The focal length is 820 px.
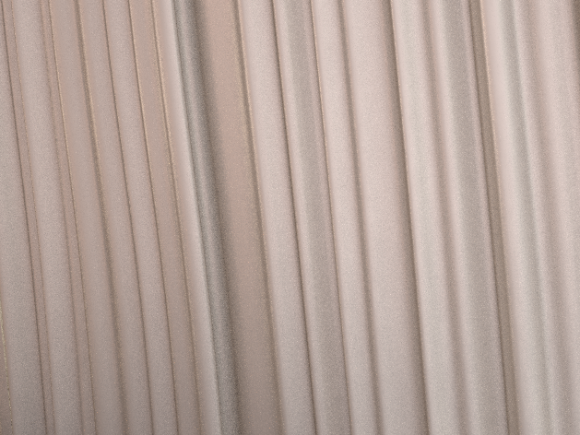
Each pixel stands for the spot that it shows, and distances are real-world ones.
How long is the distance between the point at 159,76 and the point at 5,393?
711 mm

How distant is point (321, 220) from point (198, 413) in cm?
37

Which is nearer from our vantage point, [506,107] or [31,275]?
[506,107]

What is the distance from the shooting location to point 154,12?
3.75ft

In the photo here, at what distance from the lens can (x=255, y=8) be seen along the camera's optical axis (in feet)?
3.40

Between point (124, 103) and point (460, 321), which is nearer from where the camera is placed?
point (460, 321)

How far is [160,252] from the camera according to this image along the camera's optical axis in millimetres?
1233

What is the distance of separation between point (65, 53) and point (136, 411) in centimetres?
57

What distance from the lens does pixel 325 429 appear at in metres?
1.08

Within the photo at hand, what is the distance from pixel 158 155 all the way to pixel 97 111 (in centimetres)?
14

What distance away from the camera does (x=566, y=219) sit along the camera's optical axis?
82cm

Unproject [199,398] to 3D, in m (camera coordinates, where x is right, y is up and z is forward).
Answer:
(-0.13, -0.26, 1.21)

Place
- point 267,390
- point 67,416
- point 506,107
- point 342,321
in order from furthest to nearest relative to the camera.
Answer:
point 67,416 > point 267,390 > point 342,321 > point 506,107

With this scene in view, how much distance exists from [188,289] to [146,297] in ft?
0.37

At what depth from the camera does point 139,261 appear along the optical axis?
1.27 m

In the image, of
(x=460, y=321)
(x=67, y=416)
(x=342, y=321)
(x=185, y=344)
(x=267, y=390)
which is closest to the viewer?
(x=460, y=321)

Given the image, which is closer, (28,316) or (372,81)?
(372,81)

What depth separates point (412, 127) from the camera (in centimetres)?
91

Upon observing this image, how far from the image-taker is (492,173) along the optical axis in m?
0.86

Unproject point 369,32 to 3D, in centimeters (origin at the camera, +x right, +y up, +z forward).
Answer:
(9, 21, 93)

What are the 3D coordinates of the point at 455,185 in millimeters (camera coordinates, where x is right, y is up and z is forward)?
(183, 35, 894)

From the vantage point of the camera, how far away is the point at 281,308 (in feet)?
3.56

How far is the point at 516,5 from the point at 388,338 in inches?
16.3
